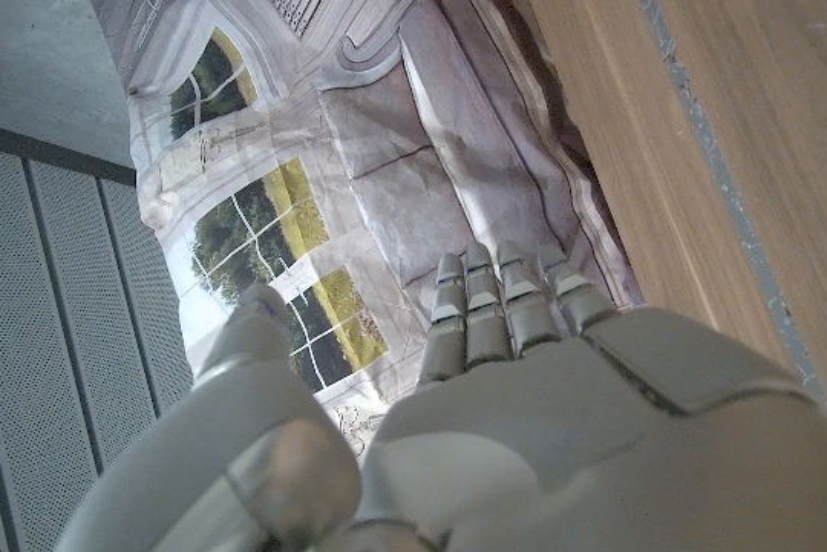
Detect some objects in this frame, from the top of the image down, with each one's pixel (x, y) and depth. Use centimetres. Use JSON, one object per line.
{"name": "printed fabric sheet", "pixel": [328, 154], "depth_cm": 56.3}
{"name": "wooden panel", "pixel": [686, 255], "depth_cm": 35.4}
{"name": "gray perforated panel", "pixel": [153, 298], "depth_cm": 129.8}
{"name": "gray perforated panel", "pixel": [111, 368], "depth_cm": 113.2}

